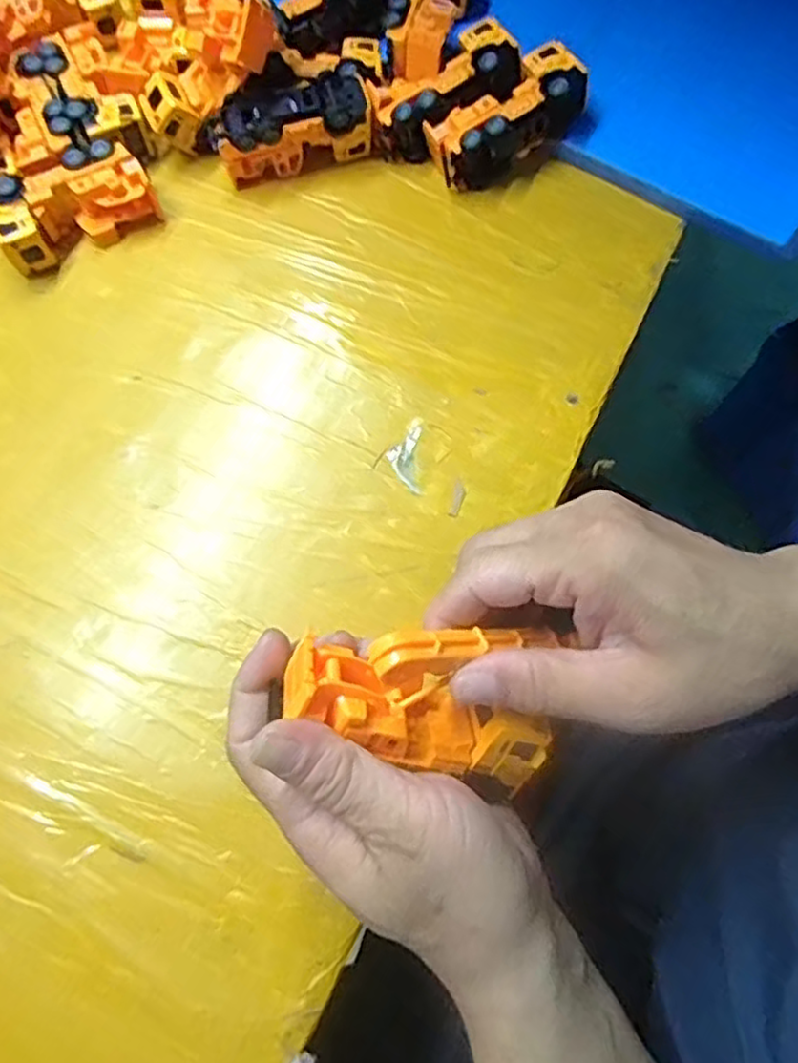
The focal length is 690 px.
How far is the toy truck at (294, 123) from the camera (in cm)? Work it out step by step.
Opposite edges: (216, 147), (371, 104)
Real size ≈ 10.8 cm
Apparent size = √((371 - 216)² + (147 - 104)²) = 161 px
Depth = focal length · real size / apparent size = 690 · 10.8 / 161 = 46.3 cm
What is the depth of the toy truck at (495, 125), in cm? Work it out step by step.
Opposite edges: (440, 169), (585, 67)
Real size ≈ 11.8 cm
Apparent size = √((585 - 440)² + (169 - 67)²) = 177 px
Depth = focal length · real size / apparent size = 690 · 11.8 / 177 = 46.0 cm
